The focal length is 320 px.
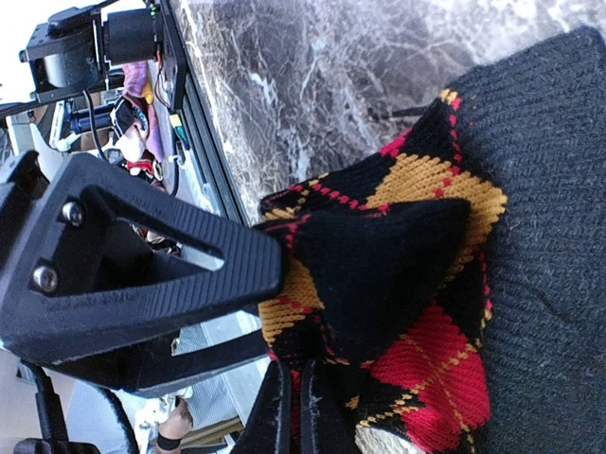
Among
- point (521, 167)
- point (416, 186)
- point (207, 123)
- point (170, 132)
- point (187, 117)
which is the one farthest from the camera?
point (170, 132)

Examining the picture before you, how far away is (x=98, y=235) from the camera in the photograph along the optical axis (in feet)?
0.283

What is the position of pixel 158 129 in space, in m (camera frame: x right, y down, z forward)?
(-0.214, -0.154, 0.466)

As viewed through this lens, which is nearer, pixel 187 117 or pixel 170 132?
pixel 187 117

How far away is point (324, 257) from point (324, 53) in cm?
7.1

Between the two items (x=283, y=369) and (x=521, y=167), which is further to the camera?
(x=283, y=369)

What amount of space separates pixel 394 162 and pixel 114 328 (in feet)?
0.250

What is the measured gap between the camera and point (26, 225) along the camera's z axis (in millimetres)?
78

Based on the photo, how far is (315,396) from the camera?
79 millimetres

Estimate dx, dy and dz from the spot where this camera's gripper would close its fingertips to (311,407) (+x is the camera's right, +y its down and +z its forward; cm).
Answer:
(0.4, -0.6, -2.0)

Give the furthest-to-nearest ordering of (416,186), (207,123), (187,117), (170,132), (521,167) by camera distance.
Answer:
(170,132) > (187,117) > (207,123) > (416,186) > (521,167)

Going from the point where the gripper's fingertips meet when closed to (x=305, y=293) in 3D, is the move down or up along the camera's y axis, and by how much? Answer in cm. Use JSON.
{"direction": "up", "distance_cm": 3.5}

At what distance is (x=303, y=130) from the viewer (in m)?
0.125

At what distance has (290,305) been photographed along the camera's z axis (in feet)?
0.282

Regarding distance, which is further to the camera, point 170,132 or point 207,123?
point 170,132

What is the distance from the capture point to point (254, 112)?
15.9 centimetres

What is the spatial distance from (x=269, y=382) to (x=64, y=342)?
0.056 meters

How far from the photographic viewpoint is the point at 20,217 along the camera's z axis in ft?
0.261

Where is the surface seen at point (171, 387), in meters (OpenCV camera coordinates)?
(-0.048, 0.062, 0.110)

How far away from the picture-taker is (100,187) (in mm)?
83

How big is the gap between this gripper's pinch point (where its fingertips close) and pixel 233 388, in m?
0.475

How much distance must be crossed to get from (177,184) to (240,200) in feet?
0.704

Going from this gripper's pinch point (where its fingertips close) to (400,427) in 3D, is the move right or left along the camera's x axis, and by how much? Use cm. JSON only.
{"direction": "right", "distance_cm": 3.4}

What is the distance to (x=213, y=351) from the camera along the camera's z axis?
11.2 centimetres

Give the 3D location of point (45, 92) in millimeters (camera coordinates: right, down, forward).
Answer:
(-247, -134, 238)

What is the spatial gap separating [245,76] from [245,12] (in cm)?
3.4

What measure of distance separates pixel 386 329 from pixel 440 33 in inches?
2.82
